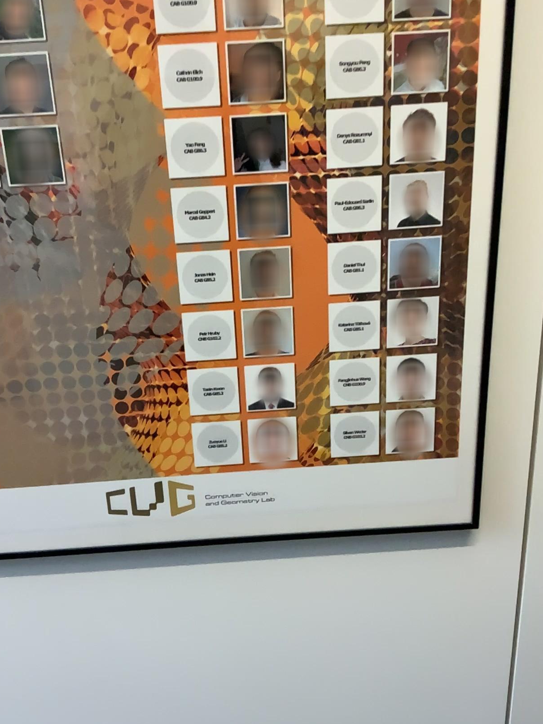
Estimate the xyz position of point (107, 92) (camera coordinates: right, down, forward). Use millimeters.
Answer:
(-212, -348, 906)

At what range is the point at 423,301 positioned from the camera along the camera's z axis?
1044mm

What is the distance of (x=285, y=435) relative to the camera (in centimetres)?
111

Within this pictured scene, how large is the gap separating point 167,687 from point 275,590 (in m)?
0.28

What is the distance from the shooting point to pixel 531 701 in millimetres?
1362

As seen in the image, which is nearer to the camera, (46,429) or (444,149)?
(444,149)

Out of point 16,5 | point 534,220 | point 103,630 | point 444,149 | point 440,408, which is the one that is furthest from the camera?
point 103,630

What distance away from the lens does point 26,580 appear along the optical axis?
119cm

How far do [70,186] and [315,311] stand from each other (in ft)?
1.25

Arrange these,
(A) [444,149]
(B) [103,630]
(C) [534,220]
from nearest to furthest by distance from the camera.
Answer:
(A) [444,149] < (C) [534,220] < (B) [103,630]

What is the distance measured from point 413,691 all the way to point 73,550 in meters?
0.67

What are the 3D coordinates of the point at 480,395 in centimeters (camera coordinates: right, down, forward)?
(32, 5, 112)

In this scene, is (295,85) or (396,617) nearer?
(295,85)

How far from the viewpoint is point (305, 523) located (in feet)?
3.84

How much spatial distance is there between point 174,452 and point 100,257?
1.05 feet

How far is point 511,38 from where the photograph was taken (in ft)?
3.08

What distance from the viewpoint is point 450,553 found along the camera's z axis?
4.04 ft

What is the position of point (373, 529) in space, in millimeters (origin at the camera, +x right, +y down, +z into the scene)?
(166, 275, 1193)

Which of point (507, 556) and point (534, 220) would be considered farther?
point (507, 556)

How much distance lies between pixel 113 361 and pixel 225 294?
19cm

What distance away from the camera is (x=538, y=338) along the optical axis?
1.10 m

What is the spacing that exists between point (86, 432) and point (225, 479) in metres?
0.22

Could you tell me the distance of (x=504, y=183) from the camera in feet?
3.30
